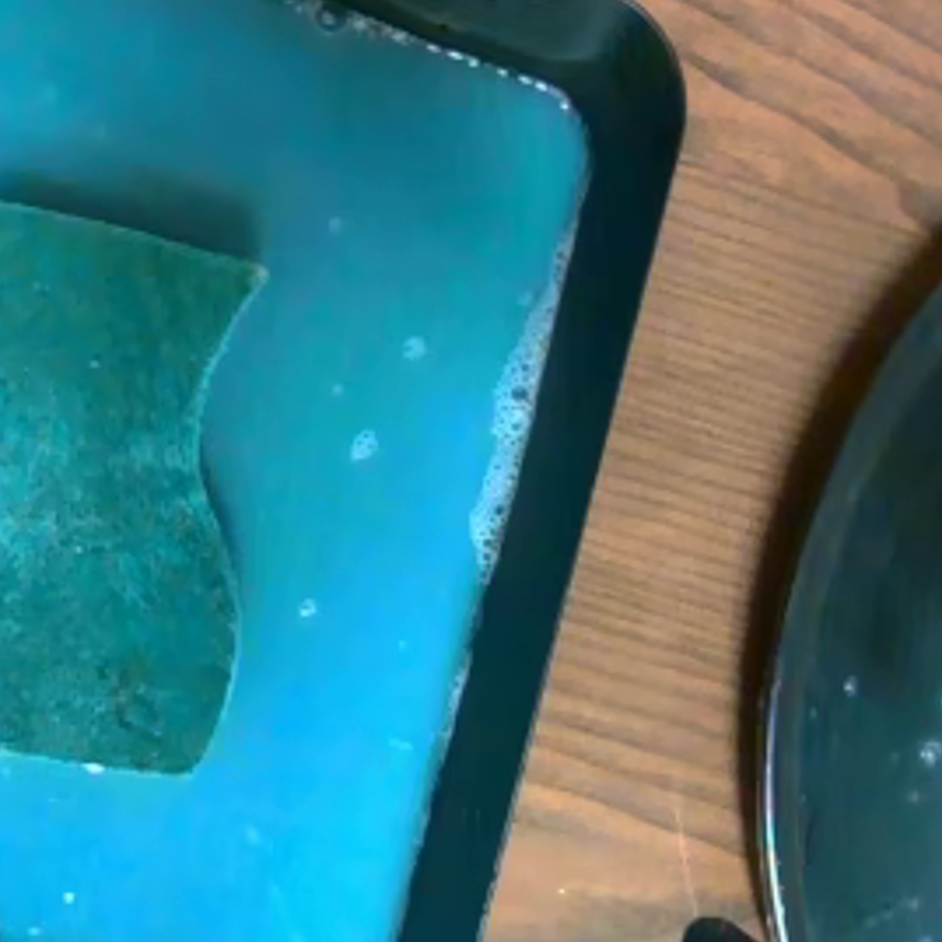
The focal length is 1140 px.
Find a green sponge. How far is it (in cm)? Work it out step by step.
Location: (75, 309)
Opposite edges: (52, 754), (91, 223)
Size in the image = √((91 − 52)² + (754 − 223)²) = 532 px
Real size ≈ 11.3 cm
Distance from the camera = focal length × real size / size in the image = 1140 × 11.3 / 532 = 24.2 cm
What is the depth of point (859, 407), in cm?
29.7
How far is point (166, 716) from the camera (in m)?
0.250
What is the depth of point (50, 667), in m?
0.245
